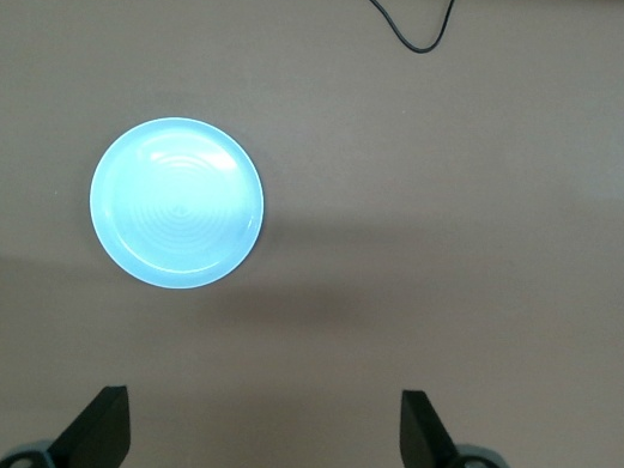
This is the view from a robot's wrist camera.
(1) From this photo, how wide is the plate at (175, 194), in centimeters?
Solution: I'd say 18.6 centimeters.
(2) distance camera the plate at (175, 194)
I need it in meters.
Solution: Its depth is about 0.512 meters.
